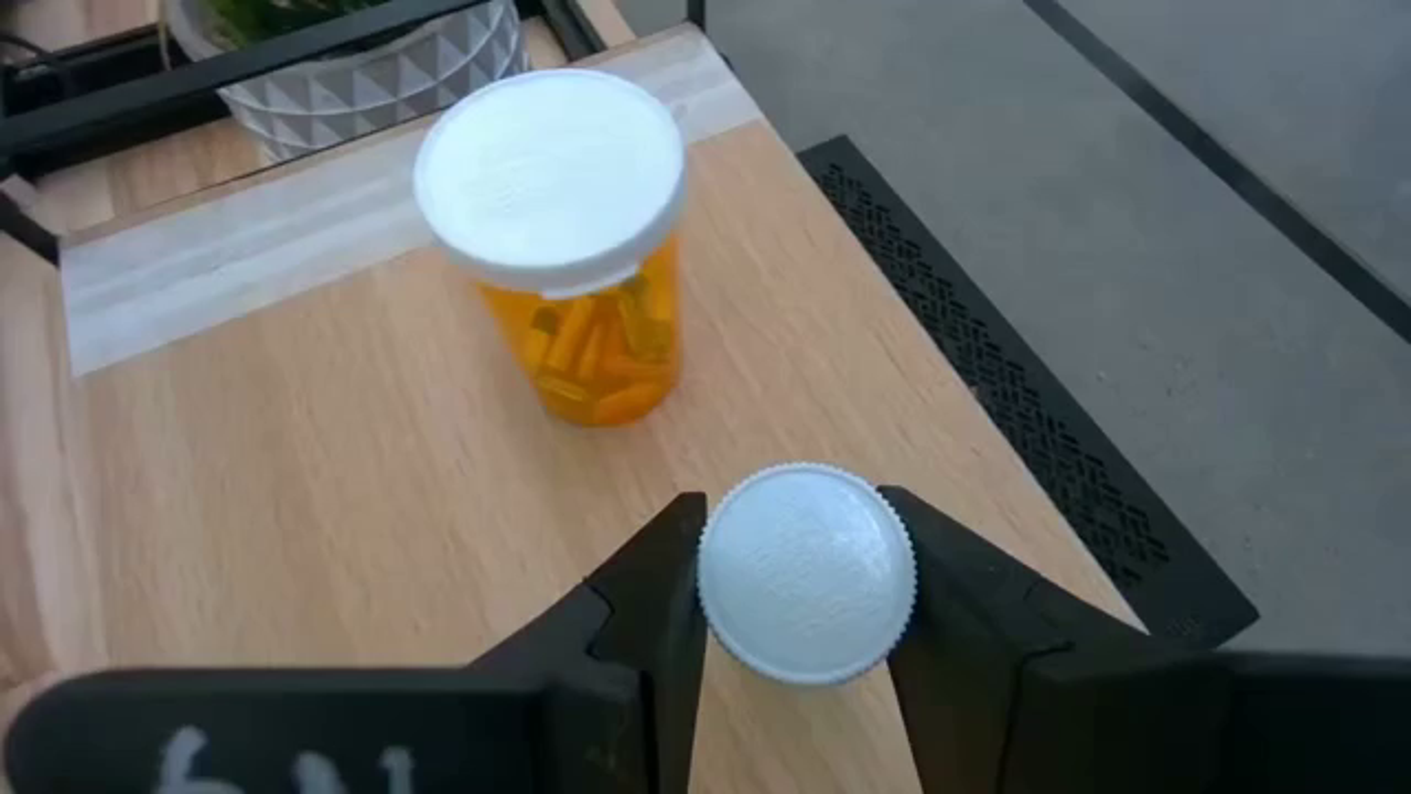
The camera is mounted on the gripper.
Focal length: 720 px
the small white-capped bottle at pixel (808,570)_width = 0.026 metres
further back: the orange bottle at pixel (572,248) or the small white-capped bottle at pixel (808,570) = the orange bottle
